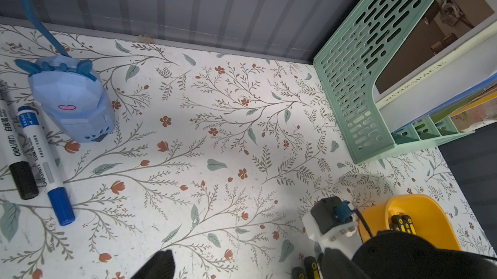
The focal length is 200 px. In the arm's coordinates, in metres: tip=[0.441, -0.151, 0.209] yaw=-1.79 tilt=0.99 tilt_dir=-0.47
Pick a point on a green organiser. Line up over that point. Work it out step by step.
Green organiser: at (350, 61)
Spot straight below the gripper: (193, 258)
Error right in the image ≈ 0.256 m
Error up in the image ≈ 0.319 m
Image right, in the arm's axes = (cos(yaw), sin(yaw)) = (cos(-1.79), sin(-1.79)) = (-0.217, -0.976)
Image up, in the arm's axes = (-sin(yaw), cos(yaw)) = (0.976, -0.217)
Move = error right × image right + error up × image up = 0.256 × (-0.217, -0.976) + 0.319 × (0.976, -0.217) = (0.256, -0.319) m
New position = tip + move = (0.441, -0.151) + (0.256, -0.319) = (0.697, -0.470) m
Distance to move = √(0.256² + (-0.319)²) = 0.409 m
Lined up before moving (within 0.02 m)? 0.409 ≥ 0.02, so no
